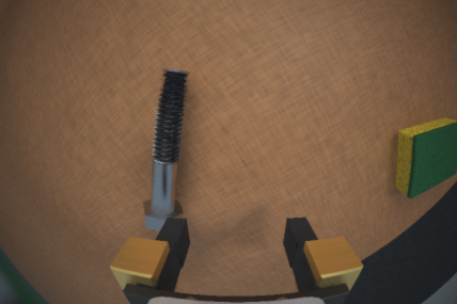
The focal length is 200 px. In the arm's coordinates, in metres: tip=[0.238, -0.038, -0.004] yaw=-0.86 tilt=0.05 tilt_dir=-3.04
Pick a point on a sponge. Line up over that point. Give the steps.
Sponge: at (427, 156)
Where the gripper would land: (238, 197)
Gap right in the image ≈ 0.170 m
Gap up in the image ≈ 0.046 m
Image right, in the arm's axes = (cos(yaw), sin(yaw)) = (cos(-0.86), sin(-0.86)) = (0.652, -0.758)
Image up, in the arm's axes = (-sin(yaw), cos(yaw)) = (0.758, 0.652)
Move = gap right × image right + gap up × image up = 0.170 × (0.652, -0.758) + 0.046 × (0.758, 0.652) = (0.146, -0.099) m
Goal = tip + move = (0.238, -0.038) + (0.146, -0.099) = (0.384, -0.137) m
Length of the move = √(0.146² + (-0.099)²) = 0.176 m
Lined up before moving (within 0.02 m)? 0.176 ≥ 0.02, so no
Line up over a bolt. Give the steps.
Bolt: at (167, 152)
Where the gripper would land: (238, 197)
Gap right in the image ≈ -0.047 m
Gap up in the image ≈ 0.047 m
Image right, in the arm's axes = (cos(yaw), sin(yaw)) = (cos(-0.86), sin(-0.86)) = (0.652, -0.758)
Image up, in the arm's axes = (-sin(yaw), cos(yaw)) = (0.758, 0.652)
Move = gap right × image right + gap up × image up = -0.047 × (0.652, -0.758) + 0.047 × (0.758, 0.652) = (0.005, 0.066) m
Goal = tip + move = (0.238, -0.038) + (0.005, 0.066) = (0.243, 0.028) m
Length of the move = √(0.005² + 0.066²) = 0.066 m
Lined up before moving (within 0.02 m)? 0.066 ≥ 0.02, so no
